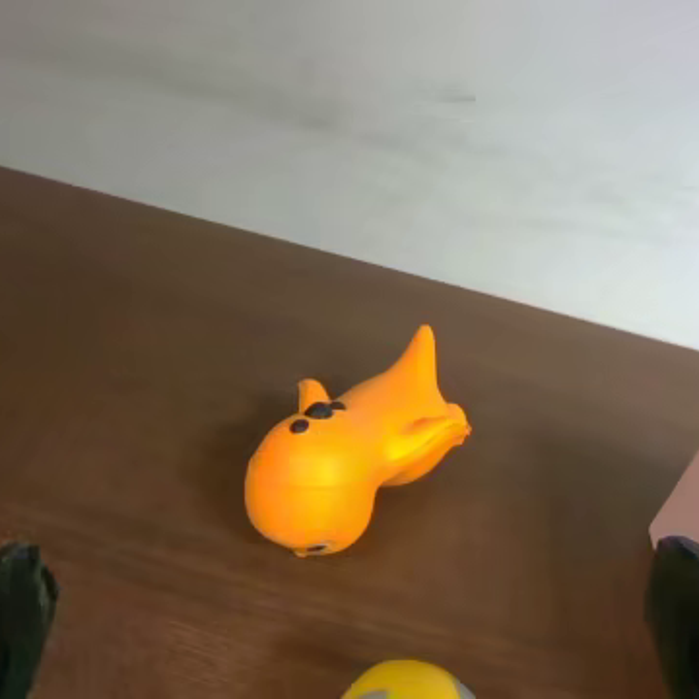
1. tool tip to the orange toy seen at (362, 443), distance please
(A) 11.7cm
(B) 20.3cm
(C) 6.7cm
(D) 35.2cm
(B) 20.3cm
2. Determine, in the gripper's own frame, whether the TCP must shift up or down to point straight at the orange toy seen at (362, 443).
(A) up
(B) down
(B) down
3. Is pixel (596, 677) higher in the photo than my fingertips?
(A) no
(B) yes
(A) no
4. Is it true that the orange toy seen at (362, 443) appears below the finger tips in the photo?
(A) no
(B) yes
(A) no
